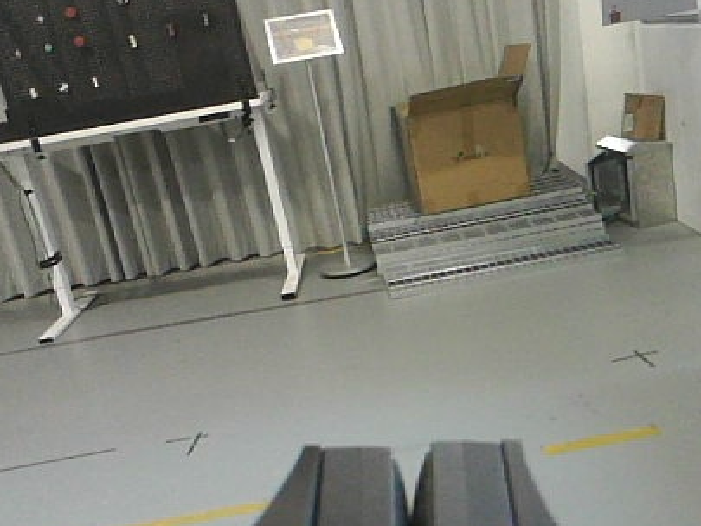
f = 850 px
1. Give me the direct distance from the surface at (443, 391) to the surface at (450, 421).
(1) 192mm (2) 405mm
1
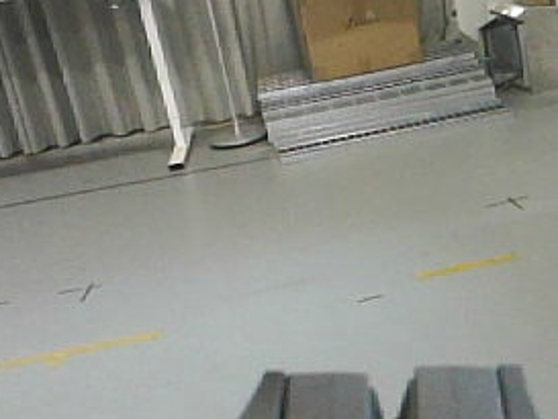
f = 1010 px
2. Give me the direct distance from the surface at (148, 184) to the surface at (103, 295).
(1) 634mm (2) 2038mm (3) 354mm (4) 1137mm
4
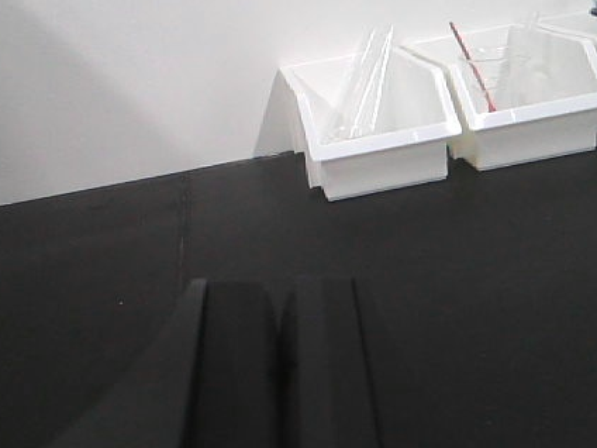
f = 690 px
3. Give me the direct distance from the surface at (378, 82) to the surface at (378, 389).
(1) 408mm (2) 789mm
2
